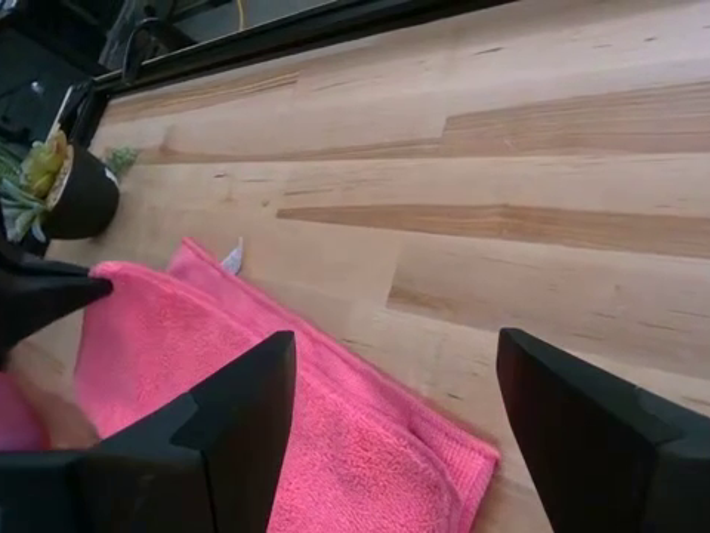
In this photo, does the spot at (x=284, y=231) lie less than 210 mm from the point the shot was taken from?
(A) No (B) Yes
A
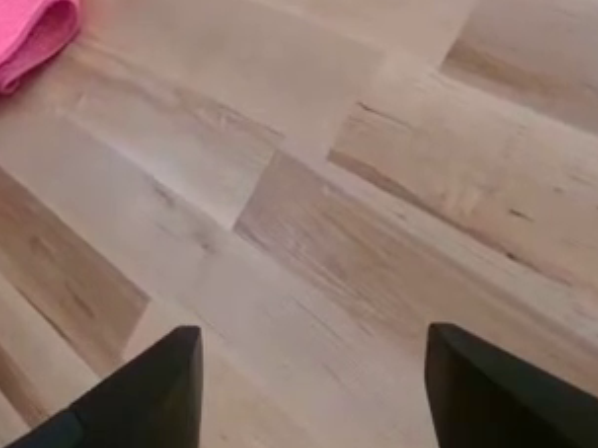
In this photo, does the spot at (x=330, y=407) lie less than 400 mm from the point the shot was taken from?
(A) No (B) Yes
B
